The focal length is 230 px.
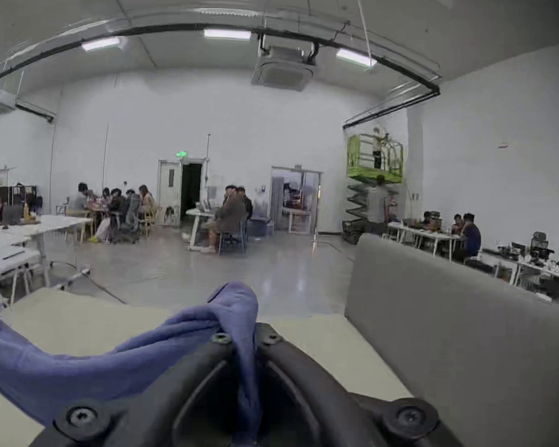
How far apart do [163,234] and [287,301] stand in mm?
4106

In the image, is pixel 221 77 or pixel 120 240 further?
pixel 221 77

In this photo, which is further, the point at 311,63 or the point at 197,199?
the point at 197,199

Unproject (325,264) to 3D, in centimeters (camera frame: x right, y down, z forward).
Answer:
(90.5, 77.7, 430.5)

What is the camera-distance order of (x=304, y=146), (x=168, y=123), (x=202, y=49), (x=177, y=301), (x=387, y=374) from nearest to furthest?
1. (x=387, y=374)
2. (x=177, y=301)
3. (x=202, y=49)
4. (x=168, y=123)
5. (x=304, y=146)

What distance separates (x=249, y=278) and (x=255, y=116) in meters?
5.403

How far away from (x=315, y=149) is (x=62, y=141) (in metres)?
8.870

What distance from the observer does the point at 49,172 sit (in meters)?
5.016

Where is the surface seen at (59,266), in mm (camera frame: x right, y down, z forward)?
(-3016, 601, 2080)

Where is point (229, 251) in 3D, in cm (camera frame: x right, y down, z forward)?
(-98.0, 56.7, 441.4)

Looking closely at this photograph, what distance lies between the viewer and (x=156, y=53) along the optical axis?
15.665 feet

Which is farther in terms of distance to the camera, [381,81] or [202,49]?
[381,81]

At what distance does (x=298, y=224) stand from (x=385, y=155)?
366.5cm

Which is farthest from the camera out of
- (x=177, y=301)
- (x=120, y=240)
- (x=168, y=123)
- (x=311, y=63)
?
(x=168, y=123)

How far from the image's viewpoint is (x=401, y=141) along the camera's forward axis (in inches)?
266.93

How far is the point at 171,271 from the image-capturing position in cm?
293.2

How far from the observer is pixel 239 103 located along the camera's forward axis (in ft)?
21.139

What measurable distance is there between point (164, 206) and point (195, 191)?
1.101 meters

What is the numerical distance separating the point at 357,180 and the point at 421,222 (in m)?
2.386

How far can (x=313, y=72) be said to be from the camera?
329.7cm

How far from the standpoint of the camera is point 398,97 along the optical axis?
249.34 inches

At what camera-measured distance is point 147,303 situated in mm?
1940

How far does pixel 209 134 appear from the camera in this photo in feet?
20.898
